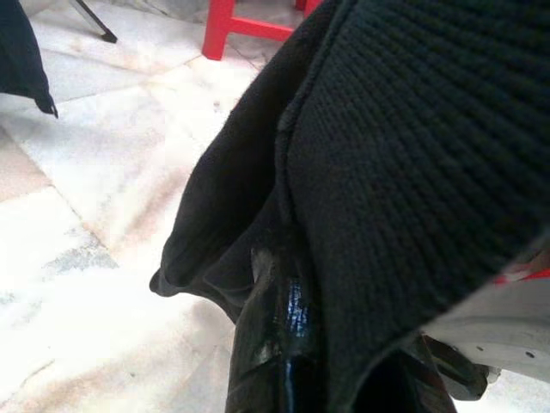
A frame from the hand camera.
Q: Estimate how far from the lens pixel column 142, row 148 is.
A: It's 0.795 m away.
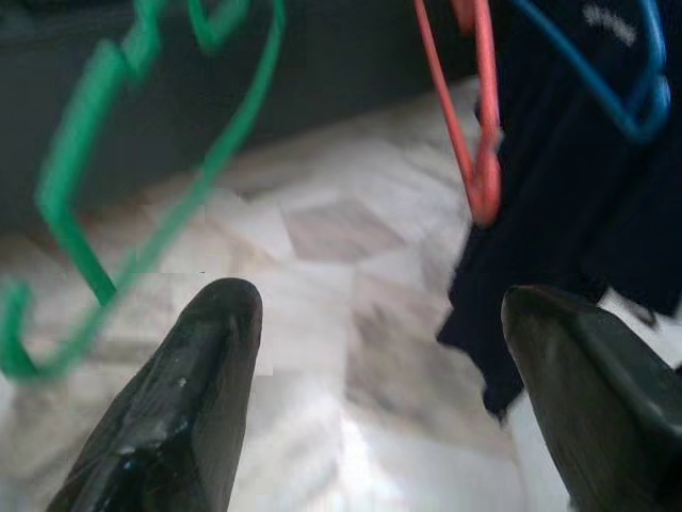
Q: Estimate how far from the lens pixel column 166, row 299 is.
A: It's 0.932 m away.
